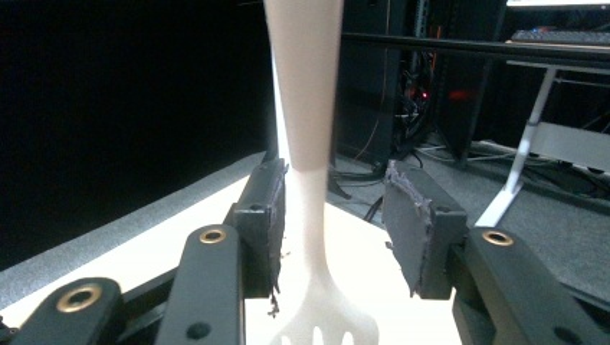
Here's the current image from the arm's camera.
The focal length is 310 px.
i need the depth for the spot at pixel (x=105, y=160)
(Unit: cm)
About 130.3 cm.
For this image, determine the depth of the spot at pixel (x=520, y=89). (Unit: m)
About 1.621 m.
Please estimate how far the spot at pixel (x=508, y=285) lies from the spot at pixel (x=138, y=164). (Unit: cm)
About 156.2 cm.
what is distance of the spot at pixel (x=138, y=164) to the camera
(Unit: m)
About 1.406 m.
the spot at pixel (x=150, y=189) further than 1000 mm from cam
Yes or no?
Yes.
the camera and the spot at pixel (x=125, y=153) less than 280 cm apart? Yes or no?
Yes.
